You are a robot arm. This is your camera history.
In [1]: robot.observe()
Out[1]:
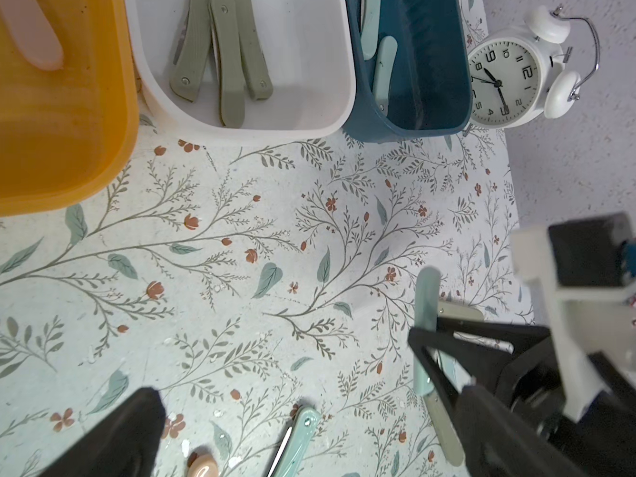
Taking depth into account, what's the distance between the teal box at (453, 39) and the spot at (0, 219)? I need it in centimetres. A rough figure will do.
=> 45 centimeters
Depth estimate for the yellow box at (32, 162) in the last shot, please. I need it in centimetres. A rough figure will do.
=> 20 centimeters
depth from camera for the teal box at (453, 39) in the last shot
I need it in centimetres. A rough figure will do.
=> 37 centimeters
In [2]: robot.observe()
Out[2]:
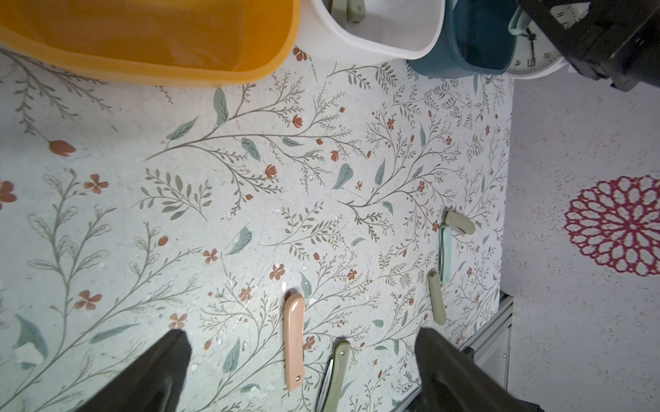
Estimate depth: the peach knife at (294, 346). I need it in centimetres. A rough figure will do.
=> 26 centimeters
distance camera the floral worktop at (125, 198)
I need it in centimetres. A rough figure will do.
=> 16 centimeters
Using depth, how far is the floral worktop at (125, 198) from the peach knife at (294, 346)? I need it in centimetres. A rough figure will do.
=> 20 centimeters
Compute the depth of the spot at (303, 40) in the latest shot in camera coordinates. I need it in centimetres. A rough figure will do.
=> 21 centimeters
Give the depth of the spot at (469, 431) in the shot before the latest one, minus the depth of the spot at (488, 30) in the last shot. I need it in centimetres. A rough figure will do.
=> -28 centimeters
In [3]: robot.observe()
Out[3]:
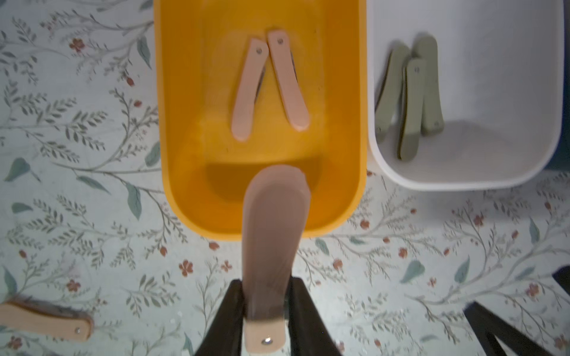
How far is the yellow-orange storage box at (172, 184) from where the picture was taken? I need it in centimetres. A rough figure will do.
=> 16 centimeters
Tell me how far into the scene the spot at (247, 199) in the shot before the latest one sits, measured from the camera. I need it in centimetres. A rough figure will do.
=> 21 centimeters
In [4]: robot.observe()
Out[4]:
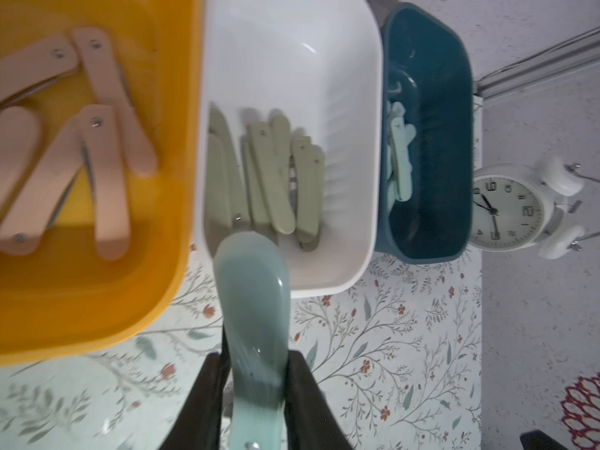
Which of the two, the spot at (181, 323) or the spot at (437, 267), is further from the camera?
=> the spot at (437, 267)
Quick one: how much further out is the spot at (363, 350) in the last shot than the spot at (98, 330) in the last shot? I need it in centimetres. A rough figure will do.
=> 20 centimeters
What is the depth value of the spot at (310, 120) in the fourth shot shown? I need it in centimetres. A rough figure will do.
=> 25 centimeters
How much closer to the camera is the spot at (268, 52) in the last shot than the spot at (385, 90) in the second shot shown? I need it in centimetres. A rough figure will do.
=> 8 centimeters
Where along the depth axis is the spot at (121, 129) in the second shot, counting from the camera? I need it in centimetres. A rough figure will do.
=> 15 centimeters
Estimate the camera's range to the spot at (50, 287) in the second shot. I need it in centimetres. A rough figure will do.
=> 14 centimeters
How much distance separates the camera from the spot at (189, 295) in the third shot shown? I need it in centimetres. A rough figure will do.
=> 23 centimeters
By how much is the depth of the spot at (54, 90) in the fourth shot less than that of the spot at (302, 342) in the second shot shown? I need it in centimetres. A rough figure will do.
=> 13 centimeters
